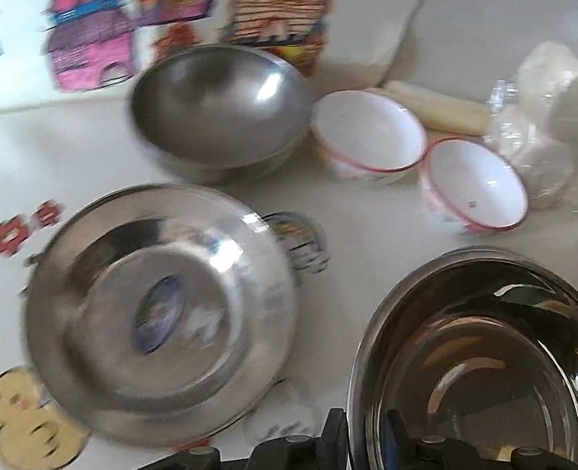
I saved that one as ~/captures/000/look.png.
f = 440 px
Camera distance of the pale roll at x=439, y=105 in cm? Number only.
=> 37.1
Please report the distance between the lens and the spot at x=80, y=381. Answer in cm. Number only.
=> 21.3
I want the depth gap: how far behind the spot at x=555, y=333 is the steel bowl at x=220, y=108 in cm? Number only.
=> 12.9
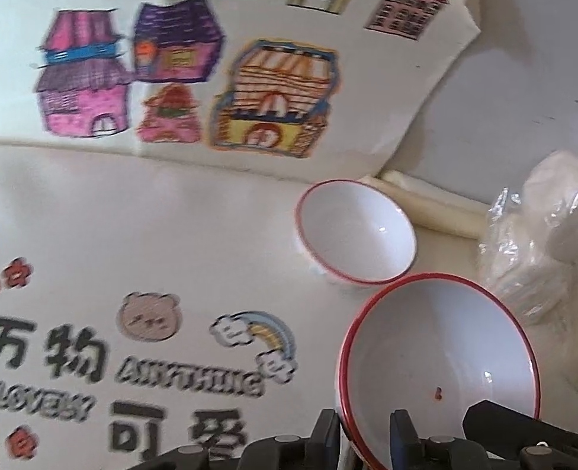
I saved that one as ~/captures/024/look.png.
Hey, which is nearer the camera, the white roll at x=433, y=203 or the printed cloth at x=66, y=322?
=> printed cloth
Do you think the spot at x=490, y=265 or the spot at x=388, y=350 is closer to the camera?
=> spot at x=388, y=350
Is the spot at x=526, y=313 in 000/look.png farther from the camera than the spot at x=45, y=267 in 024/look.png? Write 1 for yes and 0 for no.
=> 0
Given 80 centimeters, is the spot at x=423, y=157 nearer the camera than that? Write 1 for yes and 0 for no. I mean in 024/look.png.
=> 1
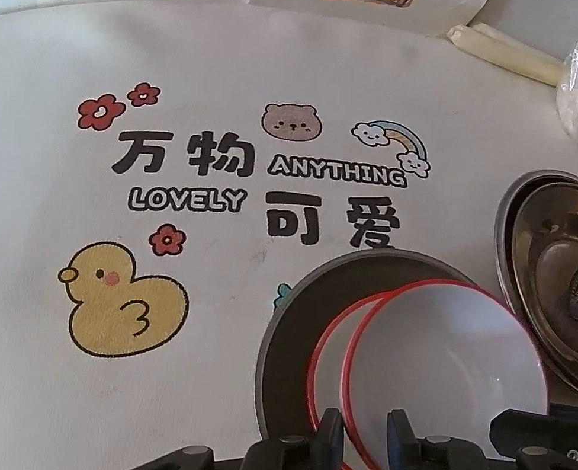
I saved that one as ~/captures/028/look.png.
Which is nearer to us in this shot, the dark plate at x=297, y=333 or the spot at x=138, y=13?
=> dark plate at x=297, y=333
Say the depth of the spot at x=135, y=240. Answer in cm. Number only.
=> 23.0
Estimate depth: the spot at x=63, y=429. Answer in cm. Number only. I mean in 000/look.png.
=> 20.5
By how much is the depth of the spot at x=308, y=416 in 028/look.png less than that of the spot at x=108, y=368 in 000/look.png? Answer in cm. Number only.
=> 8.0
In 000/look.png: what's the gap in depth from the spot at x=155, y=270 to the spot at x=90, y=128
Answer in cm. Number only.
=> 5.7
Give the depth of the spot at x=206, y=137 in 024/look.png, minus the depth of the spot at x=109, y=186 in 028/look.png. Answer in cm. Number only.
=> 8.8
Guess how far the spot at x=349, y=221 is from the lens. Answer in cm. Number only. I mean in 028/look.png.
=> 25.8
